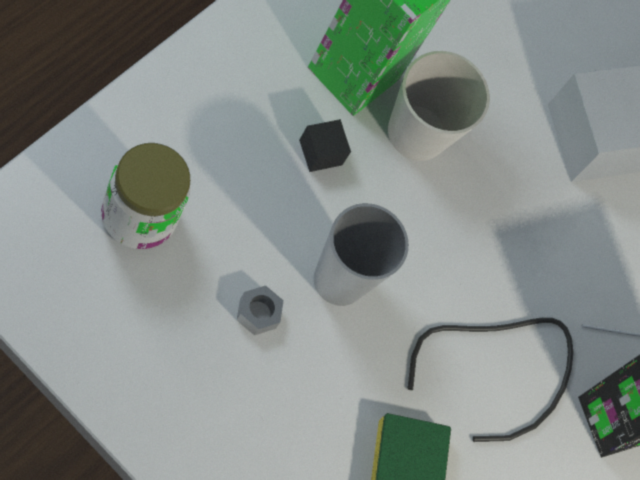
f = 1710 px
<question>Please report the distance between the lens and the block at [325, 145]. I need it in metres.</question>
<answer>1.65</answer>
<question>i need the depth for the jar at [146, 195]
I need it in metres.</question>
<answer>1.52</answer>
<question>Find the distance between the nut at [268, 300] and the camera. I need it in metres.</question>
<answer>1.61</answer>
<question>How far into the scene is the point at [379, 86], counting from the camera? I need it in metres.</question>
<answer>1.68</answer>
